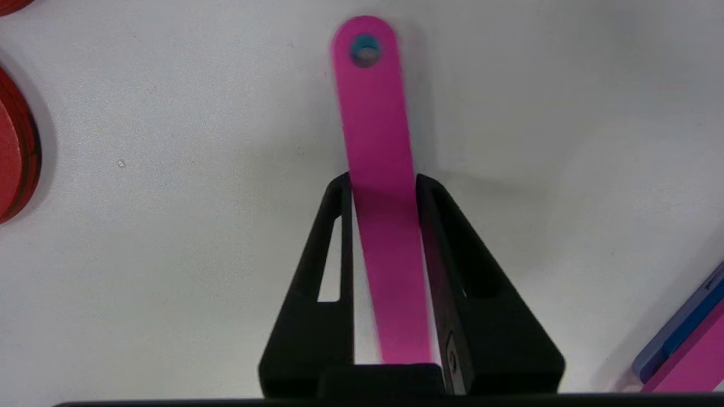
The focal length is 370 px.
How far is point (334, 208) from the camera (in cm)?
10.9
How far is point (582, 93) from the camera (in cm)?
11.7
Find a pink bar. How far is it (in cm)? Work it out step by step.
Location: (373, 129)
Edge pixels: (353, 195), (415, 186)
Apparent size = sqrt((415 - 353)**2 + (195 - 186)**2) = 63 px
Actual size ~ 1.9 cm
Distance = focal length * actual size / apparent size = 370 * 1.9 / 63 = 11.2 cm
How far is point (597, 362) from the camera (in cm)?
14.6
